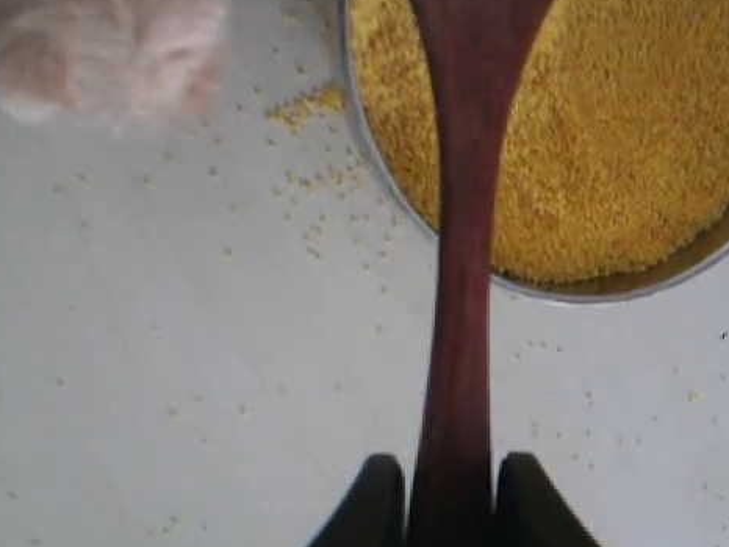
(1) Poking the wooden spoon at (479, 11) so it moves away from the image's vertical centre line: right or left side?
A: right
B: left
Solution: B: left
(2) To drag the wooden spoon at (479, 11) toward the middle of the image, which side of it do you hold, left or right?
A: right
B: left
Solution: B: left
